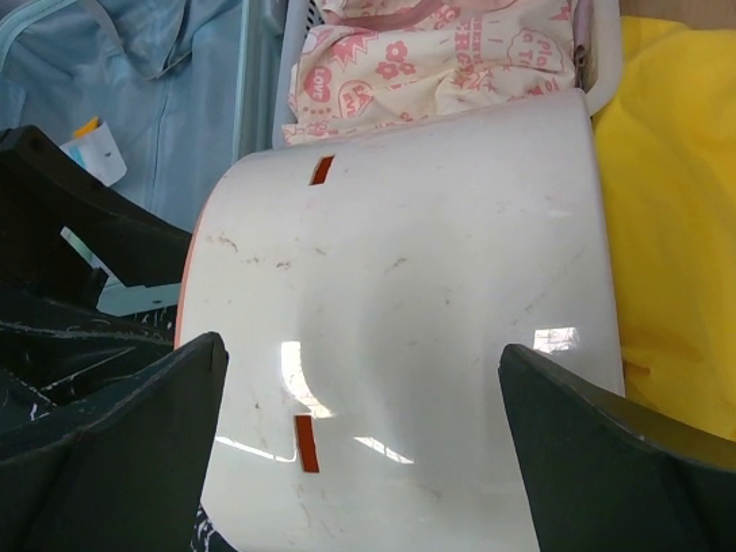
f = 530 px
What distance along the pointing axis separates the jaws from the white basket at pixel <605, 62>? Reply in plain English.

Depth-wise, along the approach, the white basket at pixel <605, 62> lies in front of the fingers by 243 millimeters.

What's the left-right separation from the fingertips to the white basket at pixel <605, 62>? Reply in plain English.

The off-center distance of the white basket at pixel <605, 62> from the gripper centerline is 158 millimeters right.

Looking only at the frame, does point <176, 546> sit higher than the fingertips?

No.

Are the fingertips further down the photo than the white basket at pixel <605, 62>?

Yes.

